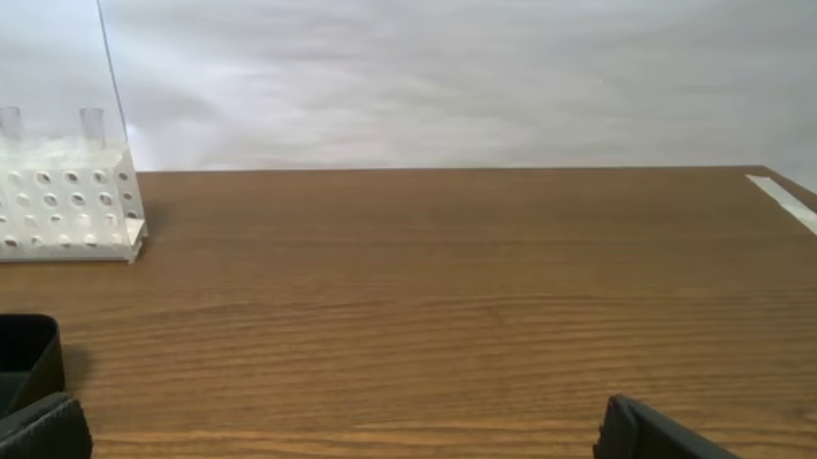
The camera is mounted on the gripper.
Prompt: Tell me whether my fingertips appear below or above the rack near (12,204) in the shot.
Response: Below

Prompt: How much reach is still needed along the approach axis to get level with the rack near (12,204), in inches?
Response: 11.6 in

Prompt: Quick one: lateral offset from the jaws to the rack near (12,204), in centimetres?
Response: Left: 28.9 cm

